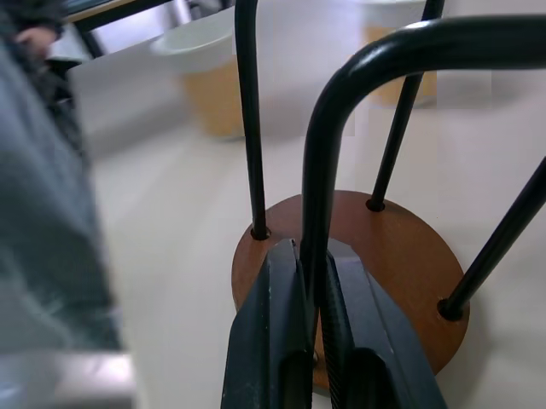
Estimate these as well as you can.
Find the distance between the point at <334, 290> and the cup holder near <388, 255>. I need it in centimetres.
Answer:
Roughly 8.3 centimetres.
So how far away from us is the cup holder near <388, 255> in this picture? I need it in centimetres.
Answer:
Roughly 14.5 centimetres.
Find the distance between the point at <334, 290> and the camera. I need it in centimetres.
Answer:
Roughly 7.1 centimetres.
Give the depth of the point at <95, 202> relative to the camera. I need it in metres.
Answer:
Roughly 0.277 metres.
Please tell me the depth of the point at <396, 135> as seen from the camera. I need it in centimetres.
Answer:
Roughly 13.0 centimetres.
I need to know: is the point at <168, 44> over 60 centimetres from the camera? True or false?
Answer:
False.
